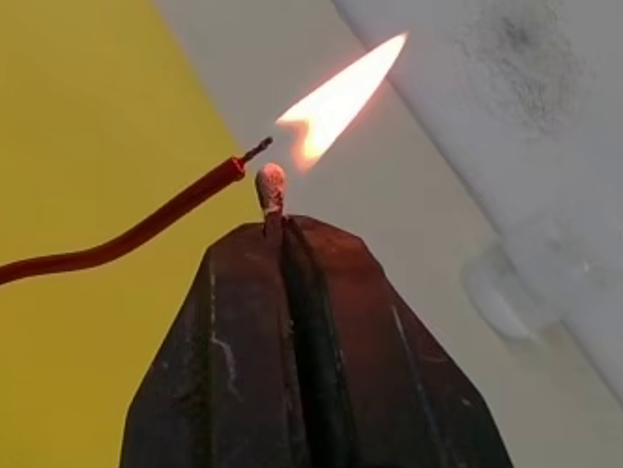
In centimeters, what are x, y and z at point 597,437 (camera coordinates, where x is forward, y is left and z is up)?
(56.0, -19.9, -14.2)

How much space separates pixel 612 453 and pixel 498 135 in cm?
25.4

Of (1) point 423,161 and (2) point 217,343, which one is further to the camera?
(1) point 423,161

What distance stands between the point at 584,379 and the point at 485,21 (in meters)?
0.297

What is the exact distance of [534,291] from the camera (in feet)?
1.769

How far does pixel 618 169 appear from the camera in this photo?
587 millimetres

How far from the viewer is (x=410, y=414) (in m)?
0.067

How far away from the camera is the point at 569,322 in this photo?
62.2 centimetres

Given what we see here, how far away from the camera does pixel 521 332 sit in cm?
54.0

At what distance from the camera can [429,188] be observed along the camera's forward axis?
609 millimetres

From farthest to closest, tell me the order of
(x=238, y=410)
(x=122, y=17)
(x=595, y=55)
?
(x=595, y=55), (x=122, y=17), (x=238, y=410)

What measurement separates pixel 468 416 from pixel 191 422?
0.082 feet

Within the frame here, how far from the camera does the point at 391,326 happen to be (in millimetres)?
75

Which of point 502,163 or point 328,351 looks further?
point 502,163

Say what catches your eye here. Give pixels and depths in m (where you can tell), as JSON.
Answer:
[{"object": "short match", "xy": [270, 191], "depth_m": 0.109}, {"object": "red candle", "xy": [86, 261]}, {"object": "flame", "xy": [341, 96]}]

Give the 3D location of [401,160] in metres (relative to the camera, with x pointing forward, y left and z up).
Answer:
(0.604, -0.071, 0.060)

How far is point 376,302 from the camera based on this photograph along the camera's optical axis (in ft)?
0.254

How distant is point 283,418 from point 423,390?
0.046ft
